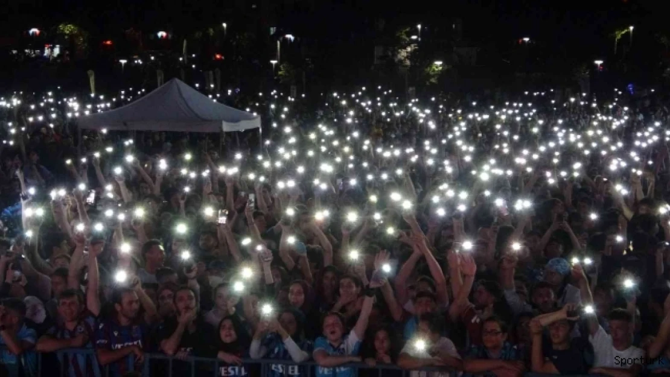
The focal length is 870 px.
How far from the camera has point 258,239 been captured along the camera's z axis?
812 centimetres

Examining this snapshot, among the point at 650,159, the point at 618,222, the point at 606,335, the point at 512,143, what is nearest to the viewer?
the point at 606,335

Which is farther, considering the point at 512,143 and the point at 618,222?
the point at 512,143

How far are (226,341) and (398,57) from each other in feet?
143

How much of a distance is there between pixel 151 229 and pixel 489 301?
4.05 meters

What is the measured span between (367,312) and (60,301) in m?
2.09

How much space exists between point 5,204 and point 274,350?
6.54 m

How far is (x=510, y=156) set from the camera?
14.4 m

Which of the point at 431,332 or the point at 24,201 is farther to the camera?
the point at 24,201

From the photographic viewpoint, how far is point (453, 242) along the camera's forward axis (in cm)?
762

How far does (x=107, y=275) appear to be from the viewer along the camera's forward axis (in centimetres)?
721

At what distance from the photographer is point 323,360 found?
5.29 metres

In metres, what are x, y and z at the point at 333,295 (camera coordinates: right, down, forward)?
(-0.01, 0.83, 6.73)

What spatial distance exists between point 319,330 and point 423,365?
3.90 ft

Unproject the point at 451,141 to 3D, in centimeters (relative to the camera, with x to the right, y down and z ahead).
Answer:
(237, -96, 1767)

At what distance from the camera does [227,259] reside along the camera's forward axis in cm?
794

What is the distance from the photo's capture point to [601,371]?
4.87 meters

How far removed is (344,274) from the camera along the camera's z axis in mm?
6582

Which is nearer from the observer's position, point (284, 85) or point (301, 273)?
point (301, 273)

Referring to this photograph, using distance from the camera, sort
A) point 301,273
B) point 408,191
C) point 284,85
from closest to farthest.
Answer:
point 301,273
point 408,191
point 284,85

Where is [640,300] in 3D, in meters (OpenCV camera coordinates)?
(2.31, 0.85, 6.58)

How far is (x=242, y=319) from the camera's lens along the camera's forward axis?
608cm

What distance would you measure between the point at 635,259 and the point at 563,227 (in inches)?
35.4
